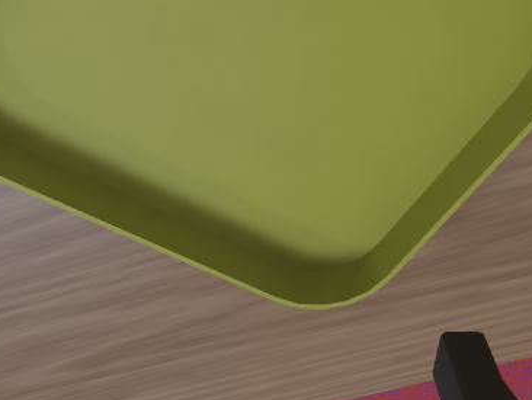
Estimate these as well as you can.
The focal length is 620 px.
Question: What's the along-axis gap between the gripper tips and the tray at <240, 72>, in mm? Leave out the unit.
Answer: 130

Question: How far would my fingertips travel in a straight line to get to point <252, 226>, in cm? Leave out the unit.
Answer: 14.9

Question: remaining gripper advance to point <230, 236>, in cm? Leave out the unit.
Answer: 13.2

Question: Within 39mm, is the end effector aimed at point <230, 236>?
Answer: Nope.

